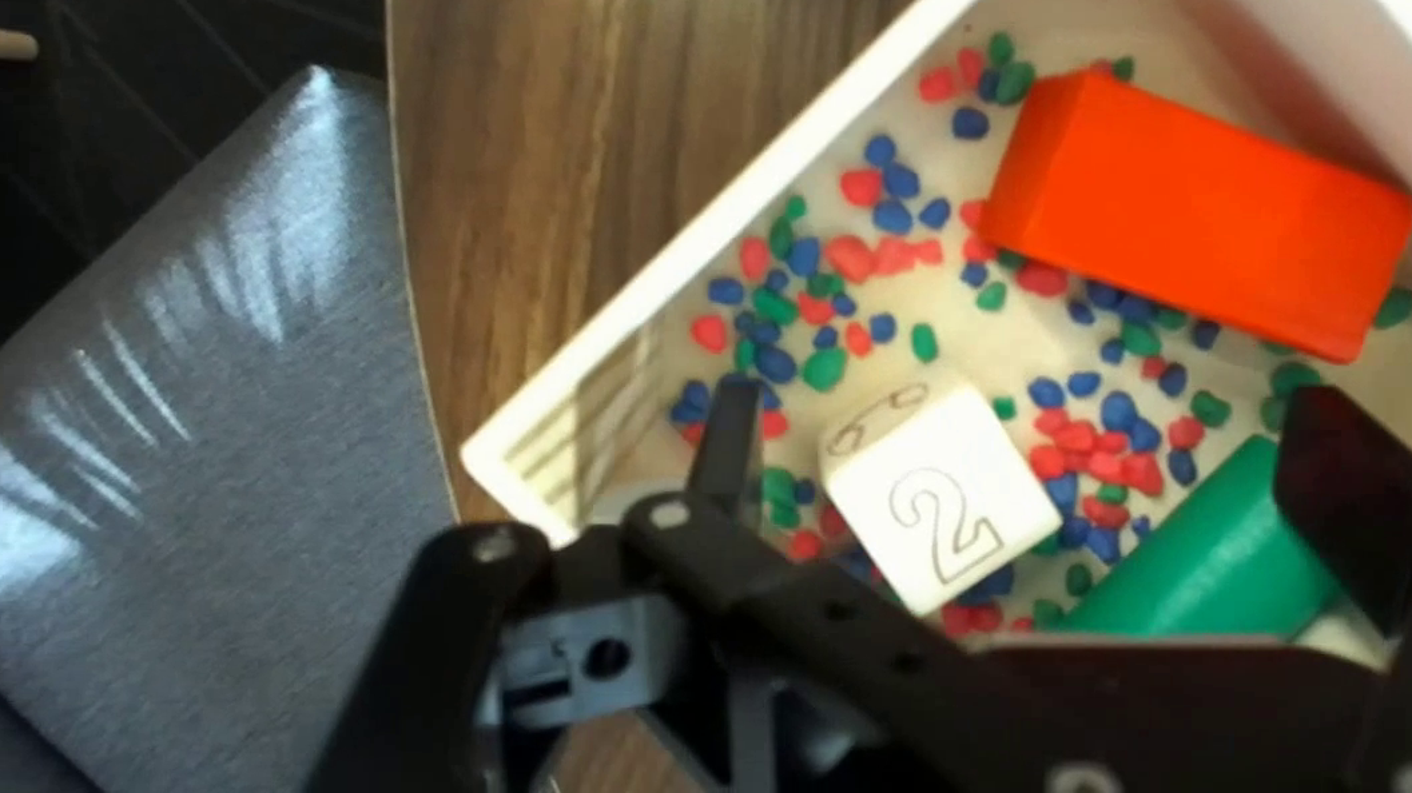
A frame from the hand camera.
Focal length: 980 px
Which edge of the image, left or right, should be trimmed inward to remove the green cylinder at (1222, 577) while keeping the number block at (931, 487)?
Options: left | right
right
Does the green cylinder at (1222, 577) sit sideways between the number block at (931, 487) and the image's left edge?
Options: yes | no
no
